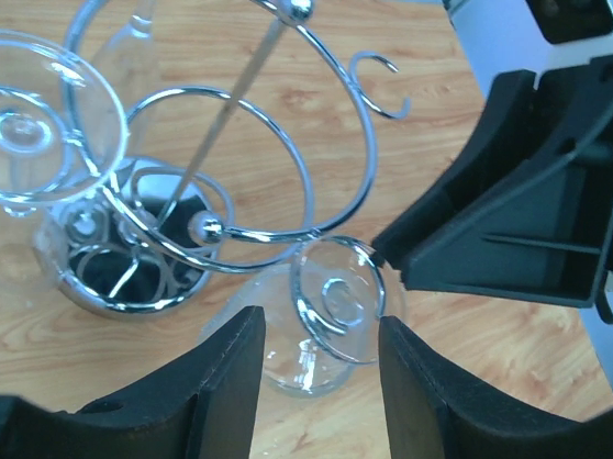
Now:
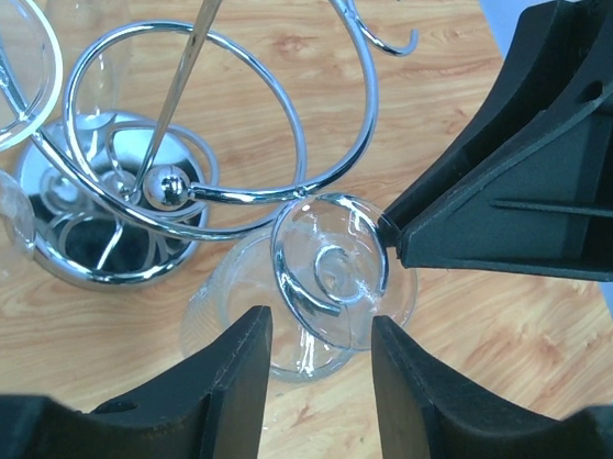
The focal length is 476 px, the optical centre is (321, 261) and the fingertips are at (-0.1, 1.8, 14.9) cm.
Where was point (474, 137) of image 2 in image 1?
[451, 180]
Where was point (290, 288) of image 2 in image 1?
[305, 311]
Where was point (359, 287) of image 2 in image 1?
[359, 313]
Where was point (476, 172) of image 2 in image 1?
[469, 210]
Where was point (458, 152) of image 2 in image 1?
[440, 191]
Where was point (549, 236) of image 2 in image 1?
[532, 267]
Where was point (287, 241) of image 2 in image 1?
[301, 274]
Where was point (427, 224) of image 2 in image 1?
[427, 252]
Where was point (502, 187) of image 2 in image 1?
[492, 223]
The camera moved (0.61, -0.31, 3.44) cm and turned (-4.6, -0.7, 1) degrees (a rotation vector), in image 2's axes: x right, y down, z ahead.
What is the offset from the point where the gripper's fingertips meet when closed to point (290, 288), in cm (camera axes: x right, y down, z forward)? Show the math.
In image 1: (305, 311)
Lens distortion: small
Without the rotation = (305, 311) rotated by (4.6, 0.7, -1) degrees = (311, 273)
Disparity in x = 311 - 290 = 21 px
Pixels from centre = 311 - 321 = -10 px
Depth = (focal length * move right - pixels from centre * move ahead) / disparity = (476 * 0.61 - (-10) * 3.44) / 21 = (290.36 - (-34.4)) / 21 = 324.76 / 21 = 15.5 cm
Right of the camera = (x - centre x) * depth / focal length = (290 - 321) * 15.5 / 476 = -1.0 cm
Down from the camera = (y - centre y) * depth / focal length = (288 - 261) * 15.5 / 476 = 0.9 cm
From the fingertips = (right, down, depth) - fingertips = (-1.0, 0.9, 15.5) - (-0.1, 1.8, 14.9) = (-0.9, -0.9, 0.6) cm
Would the fingertips close on that exact spot? maybe
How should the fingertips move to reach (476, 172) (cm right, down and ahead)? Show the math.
In image 1: (469, 210)
Lens distortion: small
Without the rotation = (469, 210) rotated by (4.6, 0.7, -1) degrees = (476, 168)
Disparity in y = 168 - 172 = -4 px, too small to triangulate
Estimated depth ≈ 15.9 cm
Right of the camera = (x - centre x) * depth / focal length = (476 - 321) * 15.9 / 476 = 5.2 cm
Down from the camera = (y - centre y) * depth / focal length = (172 - 261) * 15.9 / 476 = -3.0 cm
From the fingertips = (right, down, depth) - fingertips = (5.2, -3.0, 15.9) - (-0.1, 1.8, 14.9) = (5.3, -4.8, 1.0) cm
Would the fingertips close on that exact spot? no
